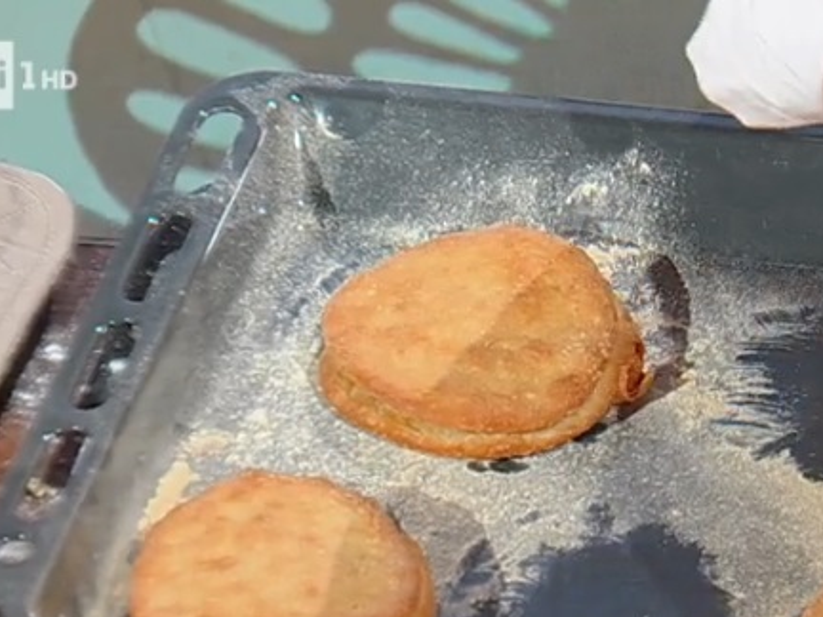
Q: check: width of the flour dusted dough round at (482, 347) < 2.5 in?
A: No
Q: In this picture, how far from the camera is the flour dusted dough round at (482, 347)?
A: Around 37.6 in
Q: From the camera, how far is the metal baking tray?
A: Around 36.5 in
